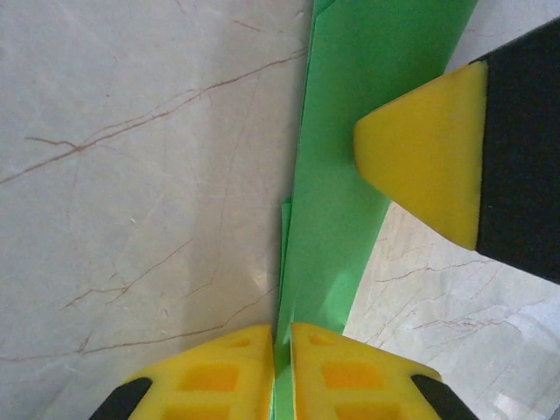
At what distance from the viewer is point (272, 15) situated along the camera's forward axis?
0.080 m

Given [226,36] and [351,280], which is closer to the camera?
[226,36]

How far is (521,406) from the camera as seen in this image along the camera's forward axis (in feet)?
0.706

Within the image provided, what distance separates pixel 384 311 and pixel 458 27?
100mm

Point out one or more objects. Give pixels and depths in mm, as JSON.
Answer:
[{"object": "paper", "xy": [350, 131], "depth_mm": 95}]

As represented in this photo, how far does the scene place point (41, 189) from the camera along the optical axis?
0.060 meters

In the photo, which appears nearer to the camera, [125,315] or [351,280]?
[125,315]

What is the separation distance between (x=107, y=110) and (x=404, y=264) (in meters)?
0.105

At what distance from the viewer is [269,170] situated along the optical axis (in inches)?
3.37

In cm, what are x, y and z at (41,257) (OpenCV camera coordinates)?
(-4.2, 0.8, 6.2)

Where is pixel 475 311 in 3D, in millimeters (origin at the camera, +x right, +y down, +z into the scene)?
(94, 47, 160)

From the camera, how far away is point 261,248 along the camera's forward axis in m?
0.088

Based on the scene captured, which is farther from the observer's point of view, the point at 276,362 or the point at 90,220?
the point at 276,362

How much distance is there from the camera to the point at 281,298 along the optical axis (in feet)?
0.305

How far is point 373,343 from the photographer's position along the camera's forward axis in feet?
0.394

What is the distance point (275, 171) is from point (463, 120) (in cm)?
4.3

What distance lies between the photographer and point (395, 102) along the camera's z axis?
2.90 inches

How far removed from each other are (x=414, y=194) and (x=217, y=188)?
0.044 m
